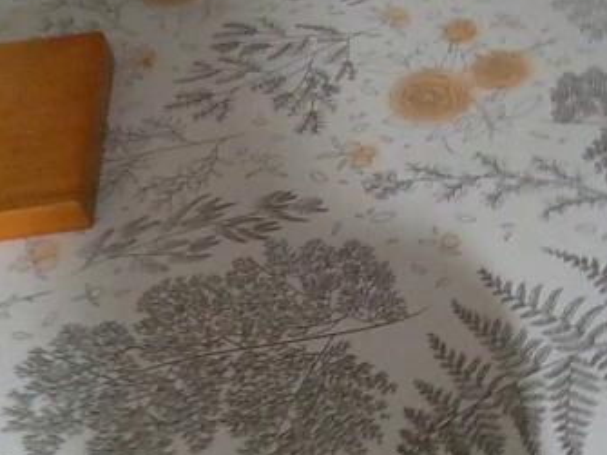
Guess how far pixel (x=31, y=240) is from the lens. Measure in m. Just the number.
0.331
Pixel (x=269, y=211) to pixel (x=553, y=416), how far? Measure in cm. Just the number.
15.2
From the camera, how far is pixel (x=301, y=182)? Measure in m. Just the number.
0.332
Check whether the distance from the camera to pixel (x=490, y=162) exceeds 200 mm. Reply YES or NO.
YES.
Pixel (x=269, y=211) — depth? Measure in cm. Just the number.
32.4
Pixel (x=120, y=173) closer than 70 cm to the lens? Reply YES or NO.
YES.
